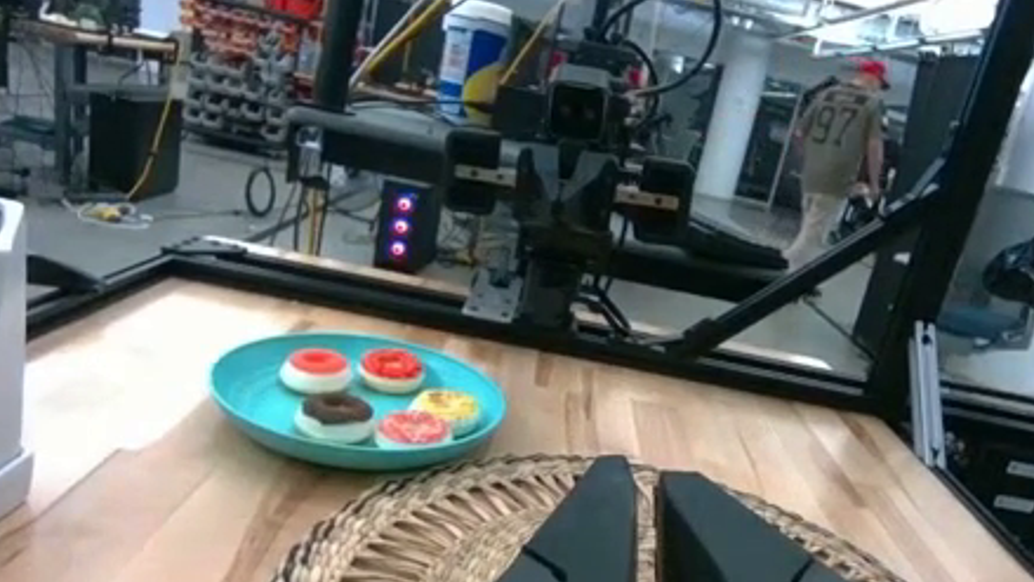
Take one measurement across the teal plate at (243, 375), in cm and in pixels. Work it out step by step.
Real size ~ 15.8 cm
Opposite edges: (213, 391), (502, 413)
Size in pixels = sqrt((502 - 213)**2 + (413 - 391)**2) = 290 px
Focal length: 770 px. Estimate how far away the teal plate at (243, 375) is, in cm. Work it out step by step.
Depth = focal length * real size / size in pixels = 770 * 15.8 / 290 = 42.0 cm
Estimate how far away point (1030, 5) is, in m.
0.64
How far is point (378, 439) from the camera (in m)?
0.41
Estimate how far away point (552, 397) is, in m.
0.53
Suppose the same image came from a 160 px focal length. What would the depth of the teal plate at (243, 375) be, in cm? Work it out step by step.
Depth = focal length * real size / size in pixels = 160 * 15.8 / 290 = 8.7 cm
